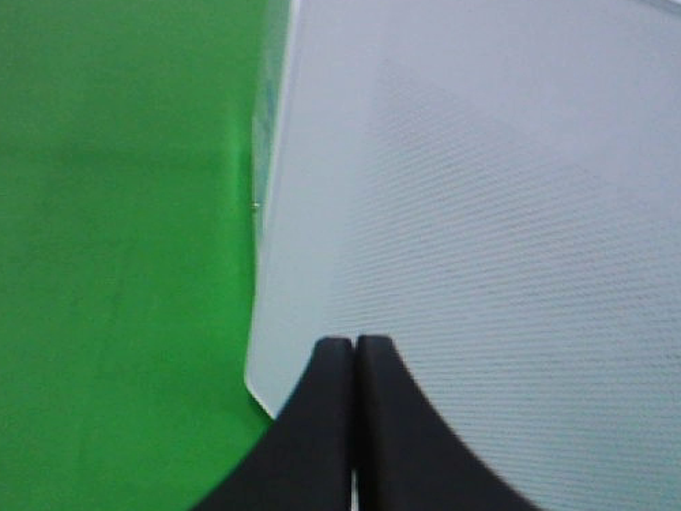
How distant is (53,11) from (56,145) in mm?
259

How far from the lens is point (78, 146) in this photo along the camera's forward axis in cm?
46.2

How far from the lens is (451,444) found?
0.278 feet

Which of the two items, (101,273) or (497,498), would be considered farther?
(101,273)

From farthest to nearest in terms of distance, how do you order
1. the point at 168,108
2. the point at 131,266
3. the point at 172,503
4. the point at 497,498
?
the point at 168,108 → the point at 131,266 → the point at 172,503 → the point at 497,498

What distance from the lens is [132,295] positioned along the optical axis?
0.356 meters

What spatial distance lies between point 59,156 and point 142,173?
0.059 metres

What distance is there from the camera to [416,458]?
0.265 ft

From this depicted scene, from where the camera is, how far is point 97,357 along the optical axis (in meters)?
0.323

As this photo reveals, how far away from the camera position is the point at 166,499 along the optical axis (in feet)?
0.894

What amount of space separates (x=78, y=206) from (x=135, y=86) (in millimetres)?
166

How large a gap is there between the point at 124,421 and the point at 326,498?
24.7 cm

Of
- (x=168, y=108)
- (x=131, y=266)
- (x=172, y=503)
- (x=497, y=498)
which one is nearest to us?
(x=497, y=498)

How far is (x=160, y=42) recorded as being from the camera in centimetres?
60.8

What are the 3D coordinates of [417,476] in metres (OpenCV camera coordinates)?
(0.009, 0.024, 0.077)

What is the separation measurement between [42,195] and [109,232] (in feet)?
0.191

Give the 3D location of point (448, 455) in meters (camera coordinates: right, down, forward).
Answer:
(0.013, 0.024, 0.082)

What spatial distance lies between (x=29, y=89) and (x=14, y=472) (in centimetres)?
34.4

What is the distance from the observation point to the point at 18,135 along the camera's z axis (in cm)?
46.7

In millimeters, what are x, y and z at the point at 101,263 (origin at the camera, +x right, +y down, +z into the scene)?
(-131, 4, 373)

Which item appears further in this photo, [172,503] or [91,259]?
[91,259]

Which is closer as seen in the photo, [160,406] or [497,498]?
[497,498]

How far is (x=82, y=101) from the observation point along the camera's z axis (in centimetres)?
51.2
